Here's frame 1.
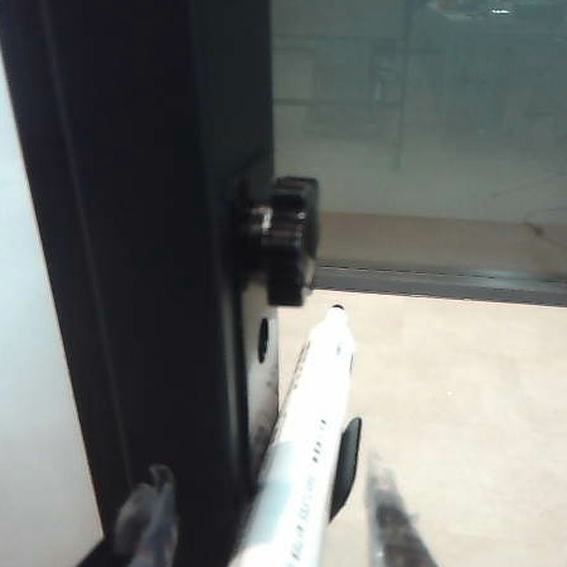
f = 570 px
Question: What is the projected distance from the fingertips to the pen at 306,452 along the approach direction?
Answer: 15 mm

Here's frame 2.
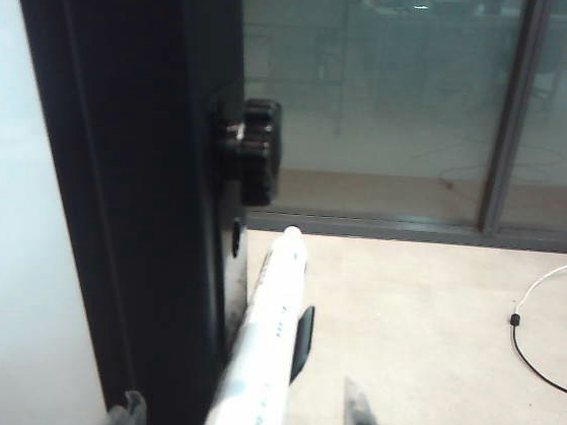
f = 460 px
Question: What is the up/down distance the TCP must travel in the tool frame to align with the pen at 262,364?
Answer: up 4 mm

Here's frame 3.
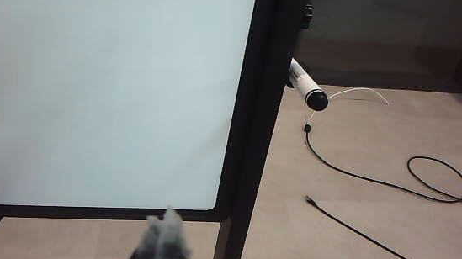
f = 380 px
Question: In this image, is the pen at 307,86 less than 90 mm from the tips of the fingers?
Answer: no

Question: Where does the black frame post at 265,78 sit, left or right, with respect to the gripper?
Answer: right

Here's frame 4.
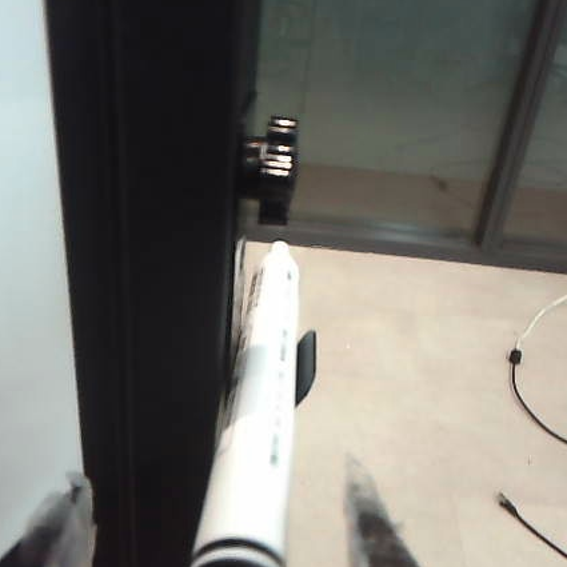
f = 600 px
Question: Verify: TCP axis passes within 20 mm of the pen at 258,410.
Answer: yes

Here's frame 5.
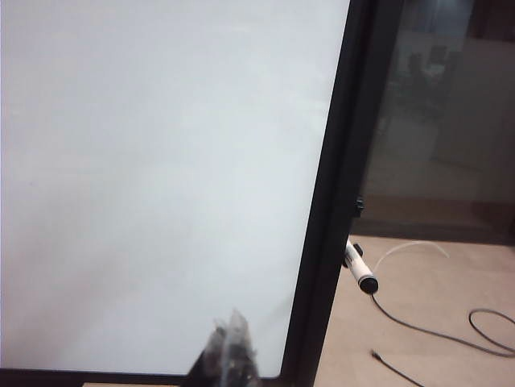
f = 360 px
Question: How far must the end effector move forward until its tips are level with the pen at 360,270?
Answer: 171 mm

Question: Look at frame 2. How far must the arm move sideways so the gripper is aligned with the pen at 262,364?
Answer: right 3 mm

